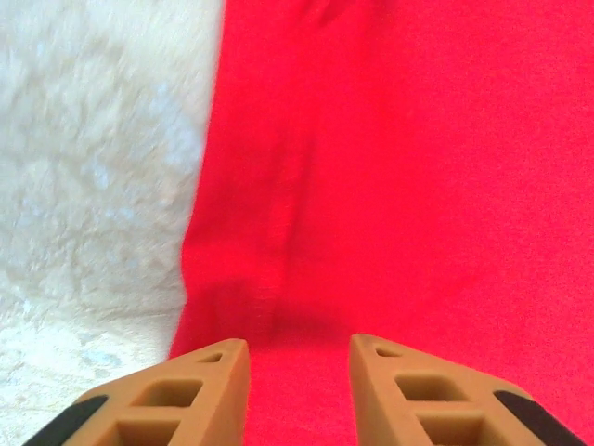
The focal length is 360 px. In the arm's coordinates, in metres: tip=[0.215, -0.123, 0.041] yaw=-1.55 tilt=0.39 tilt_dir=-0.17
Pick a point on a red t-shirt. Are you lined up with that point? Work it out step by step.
Red t-shirt: at (396, 188)
Where the gripper would land: (289, 315)
Gap right in the picture ≈ 0.036 m
Gap up in the picture ≈ 0.042 m
Picture right, in the arm's axes = (cos(yaw), sin(yaw)) = (cos(-1.55), sin(-1.55)) = (0.021, -1.000)
Picture up, in the arm's axes = (-sin(yaw), cos(yaw)) = (1.000, 0.021)
Move = gap right × picture right + gap up × picture up = 0.036 × (0.021, -1.000) + 0.042 × (1.000, 0.021) = (0.043, -0.035) m
Target = tip + move = (0.215, -0.123) + (0.043, -0.035) = (0.258, -0.158) m
Distance to move = √(0.043² + (-0.035)²) = 0.055 m
Lined up (within 0.02 m)? 0.055 ≥ 0.02, so no
